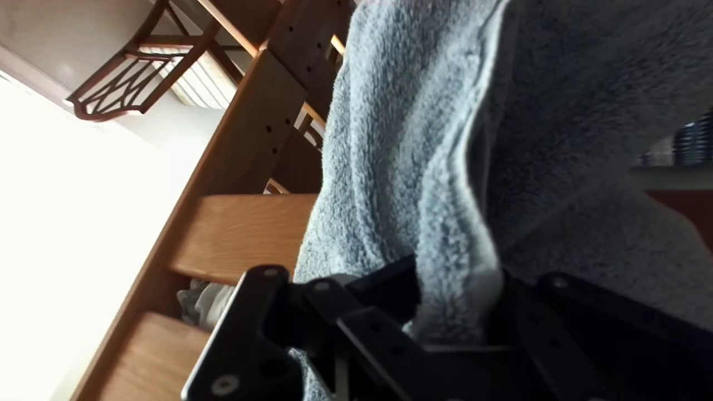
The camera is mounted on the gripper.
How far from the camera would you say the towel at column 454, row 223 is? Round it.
Roughly 5 inches from the viewpoint.
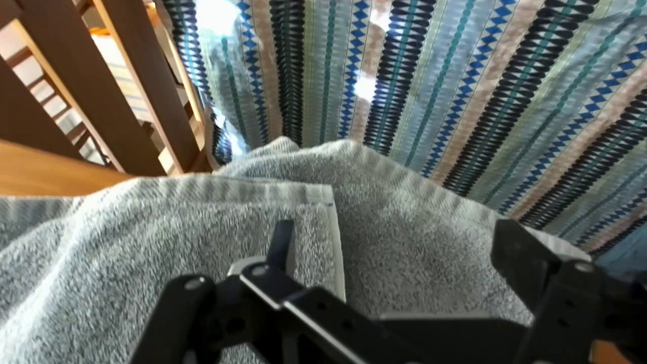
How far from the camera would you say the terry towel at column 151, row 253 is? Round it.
Roughly 9 inches from the viewpoint.
